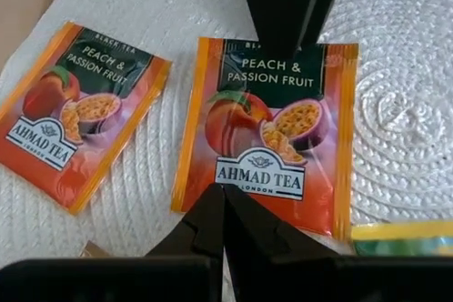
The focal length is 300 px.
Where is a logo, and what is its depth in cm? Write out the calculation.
Position in the image: (256, 171)
Opposite edges: (217, 163), (304, 177)
Size in the image = √((304 − 217)² + (177 − 163)²) = 88 px
True size ≈ 3.0 cm
Distance = focal length × true size / size in the image = 300 × 3.0 / 88 = 10.2 cm
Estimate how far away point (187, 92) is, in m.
0.12
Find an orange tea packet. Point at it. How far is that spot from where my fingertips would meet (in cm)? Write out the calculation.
Where the fingertips would meet: at (226, 195), depth ≈ 10.9 cm
Orange tea packet: at (268, 138), depth ≈ 10.4 cm
Ahead = object depth − fingertip depth = 10.4 − 10.9 = -0.5 cm
Right of the fingertips ≈ 1.4 cm
Down from the fingertips ≈ -2.1 cm
Total distance = √(ahead² + right² + down²) = √((-0.5)² + 1.4² + (-2.1)²) = 2.6 cm
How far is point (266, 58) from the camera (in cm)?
11.3
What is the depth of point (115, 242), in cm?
10.4
